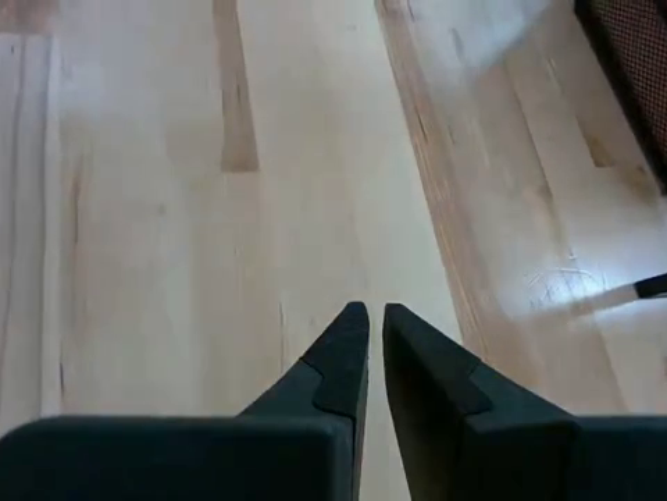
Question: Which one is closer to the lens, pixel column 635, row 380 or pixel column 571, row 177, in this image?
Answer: Pixel column 635, row 380.

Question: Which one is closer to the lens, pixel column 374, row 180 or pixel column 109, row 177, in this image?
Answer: Pixel column 109, row 177.

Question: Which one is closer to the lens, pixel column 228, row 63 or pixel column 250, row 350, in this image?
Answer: Pixel column 250, row 350.

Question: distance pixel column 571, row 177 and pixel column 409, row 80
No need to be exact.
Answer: Roughly 127 millimeters.

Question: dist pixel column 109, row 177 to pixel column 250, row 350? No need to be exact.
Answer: Roughly 104 millimeters.

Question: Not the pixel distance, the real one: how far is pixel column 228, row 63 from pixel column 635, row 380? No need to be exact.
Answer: Roughly 296 millimeters.

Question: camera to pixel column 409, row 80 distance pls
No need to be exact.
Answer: Roughly 286 millimeters.

